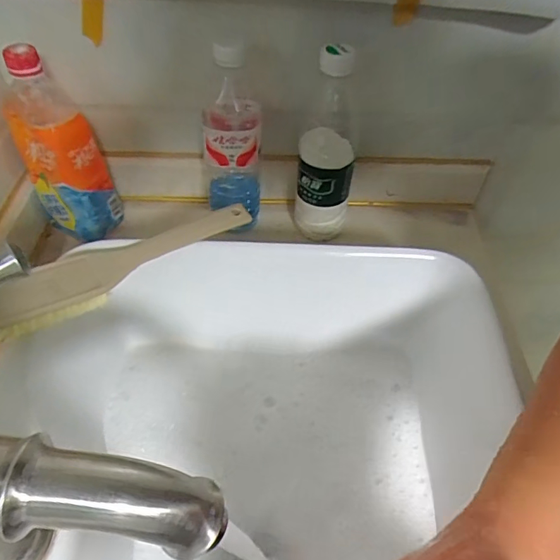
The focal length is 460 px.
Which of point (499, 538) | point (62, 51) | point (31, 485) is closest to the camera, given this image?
point (31, 485)

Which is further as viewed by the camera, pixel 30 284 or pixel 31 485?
pixel 30 284

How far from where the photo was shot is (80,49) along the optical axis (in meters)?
0.478

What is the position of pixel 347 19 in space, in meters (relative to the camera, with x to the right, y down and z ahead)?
(0.067, -0.261, 0.463)

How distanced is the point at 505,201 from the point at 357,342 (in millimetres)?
414

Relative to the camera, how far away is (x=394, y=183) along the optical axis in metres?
0.621

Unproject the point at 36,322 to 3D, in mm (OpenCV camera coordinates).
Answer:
(-177, 31, 338)

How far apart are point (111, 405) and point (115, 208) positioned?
0.850ft

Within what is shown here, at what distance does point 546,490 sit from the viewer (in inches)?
8.26

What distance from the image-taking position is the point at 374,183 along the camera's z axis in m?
0.619

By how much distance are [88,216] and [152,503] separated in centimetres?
42.4

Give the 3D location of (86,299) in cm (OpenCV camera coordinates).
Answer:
(-14.7, 1.5, 35.2)

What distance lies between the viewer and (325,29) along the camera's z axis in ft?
1.600

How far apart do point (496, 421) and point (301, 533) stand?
18.8 cm

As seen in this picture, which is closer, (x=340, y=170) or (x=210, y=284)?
(x=210, y=284)

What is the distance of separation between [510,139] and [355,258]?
1.103 feet

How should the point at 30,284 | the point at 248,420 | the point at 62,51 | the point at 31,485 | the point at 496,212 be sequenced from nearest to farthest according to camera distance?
the point at 31,485 < the point at 30,284 < the point at 248,420 < the point at 62,51 < the point at 496,212

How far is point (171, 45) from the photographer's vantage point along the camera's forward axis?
48.1 cm

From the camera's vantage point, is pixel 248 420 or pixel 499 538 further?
pixel 248 420

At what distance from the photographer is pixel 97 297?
0.361 meters

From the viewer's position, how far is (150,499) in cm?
17.2

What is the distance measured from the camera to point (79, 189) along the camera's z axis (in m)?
0.496

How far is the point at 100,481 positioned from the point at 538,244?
0.784 meters
